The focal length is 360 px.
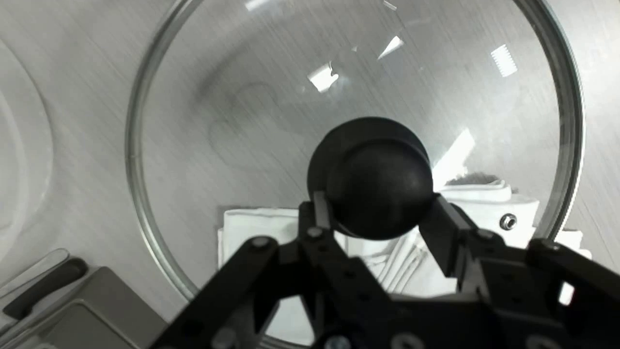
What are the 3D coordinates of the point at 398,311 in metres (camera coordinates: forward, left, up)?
(0.085, -0.021, -0.032)

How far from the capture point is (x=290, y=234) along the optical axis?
0.32 metres

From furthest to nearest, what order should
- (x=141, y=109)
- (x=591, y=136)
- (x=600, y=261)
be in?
1. (x=600, y=261)
2. (x=591, y=136)
3. (x=141, y=109)

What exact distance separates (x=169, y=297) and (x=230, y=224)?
119 millimetres

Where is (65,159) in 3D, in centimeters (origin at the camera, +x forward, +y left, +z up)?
(31.2, 21.5, 1.5)

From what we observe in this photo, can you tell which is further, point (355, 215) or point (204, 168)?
point (204, 168)

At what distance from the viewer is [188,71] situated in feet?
0.93

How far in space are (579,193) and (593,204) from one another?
18 millimetres

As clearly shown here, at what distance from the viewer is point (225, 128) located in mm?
299

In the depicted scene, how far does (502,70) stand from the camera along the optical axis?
0.28 meters

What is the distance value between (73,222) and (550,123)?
43.2 centimetres

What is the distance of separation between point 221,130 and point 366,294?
0.24 m

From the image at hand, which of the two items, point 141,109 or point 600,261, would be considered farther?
point 600,261

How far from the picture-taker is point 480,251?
11.7 cm

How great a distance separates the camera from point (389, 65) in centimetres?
27.9

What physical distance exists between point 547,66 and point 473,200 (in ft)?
0.39

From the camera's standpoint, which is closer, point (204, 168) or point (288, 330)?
point (204, 168)

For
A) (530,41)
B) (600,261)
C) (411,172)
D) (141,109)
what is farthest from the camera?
(600,261)

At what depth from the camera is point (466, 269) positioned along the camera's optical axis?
0.412 ft

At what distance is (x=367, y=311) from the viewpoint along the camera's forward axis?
0.08m

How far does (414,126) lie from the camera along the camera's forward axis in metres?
0.29

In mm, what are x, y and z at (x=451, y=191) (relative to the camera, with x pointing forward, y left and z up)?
(302, -120, -13)

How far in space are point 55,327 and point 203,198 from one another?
0.534 ft
